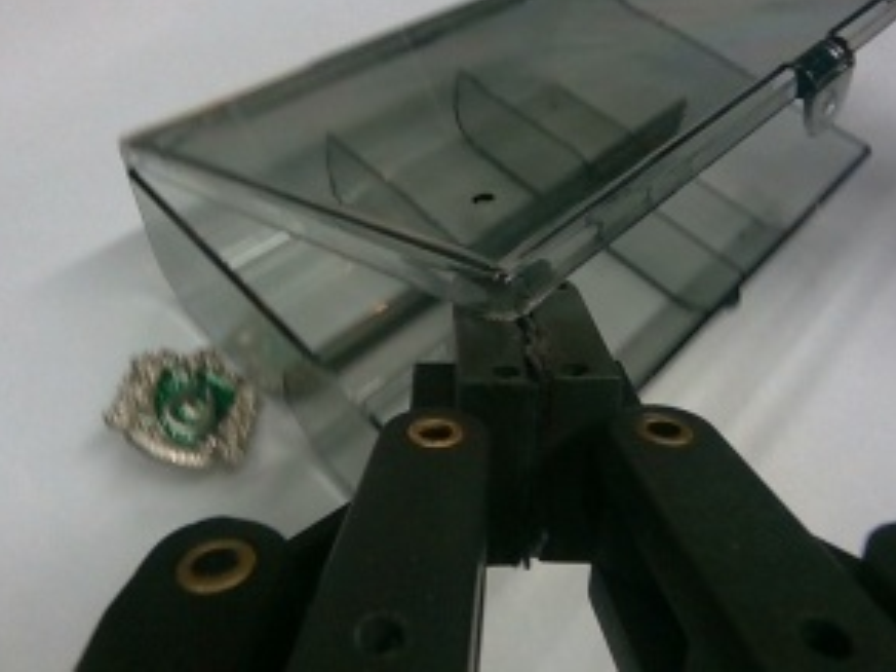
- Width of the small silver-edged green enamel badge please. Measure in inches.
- Around 1.3 inches, I'd say.
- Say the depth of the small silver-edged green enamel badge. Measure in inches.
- About 6.3 inches from the camera.
